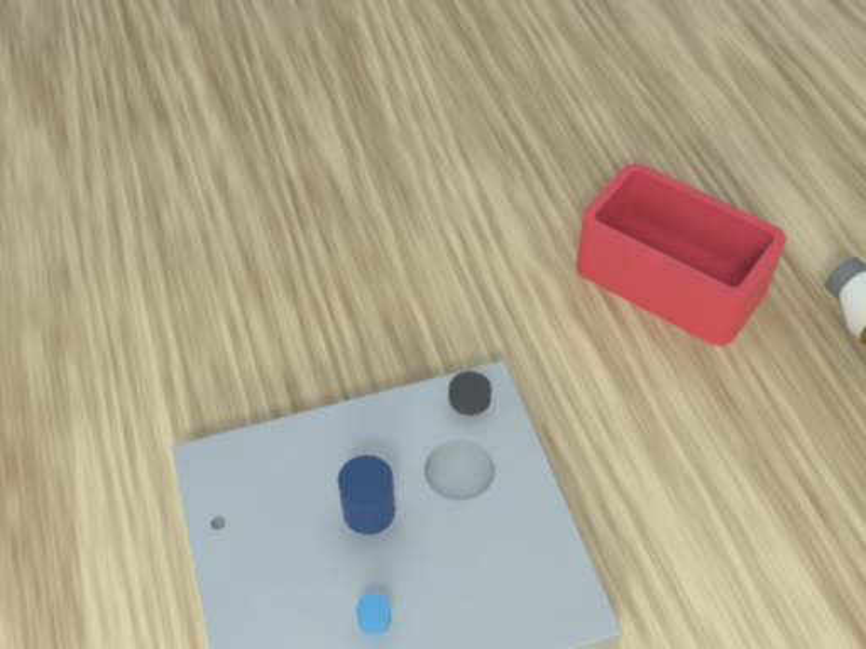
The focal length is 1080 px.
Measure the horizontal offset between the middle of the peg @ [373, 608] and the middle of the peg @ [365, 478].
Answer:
6.6 cm
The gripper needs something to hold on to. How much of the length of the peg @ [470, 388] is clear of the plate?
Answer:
1.0 cm
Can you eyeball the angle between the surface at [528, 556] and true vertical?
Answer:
90°
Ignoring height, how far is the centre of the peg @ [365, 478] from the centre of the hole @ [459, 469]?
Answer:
6.0 cm
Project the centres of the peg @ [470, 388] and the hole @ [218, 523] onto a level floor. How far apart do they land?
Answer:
17.2 cm
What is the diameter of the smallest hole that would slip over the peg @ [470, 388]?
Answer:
2.7 cm
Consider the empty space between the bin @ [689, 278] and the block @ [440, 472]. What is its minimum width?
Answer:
11.9 cm
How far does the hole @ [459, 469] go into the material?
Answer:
1.5 cm
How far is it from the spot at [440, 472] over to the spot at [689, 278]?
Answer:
21.3 cm
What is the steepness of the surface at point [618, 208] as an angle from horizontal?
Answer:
89°
